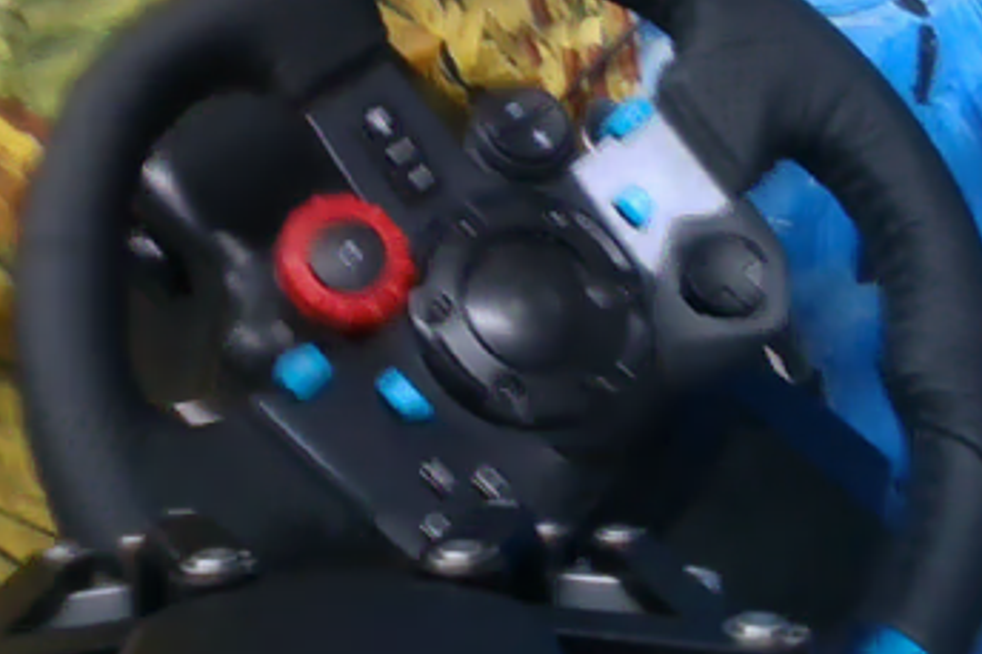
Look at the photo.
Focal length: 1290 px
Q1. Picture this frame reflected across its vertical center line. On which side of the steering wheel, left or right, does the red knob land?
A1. right

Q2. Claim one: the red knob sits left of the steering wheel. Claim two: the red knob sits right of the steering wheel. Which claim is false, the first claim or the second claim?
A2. the second claim

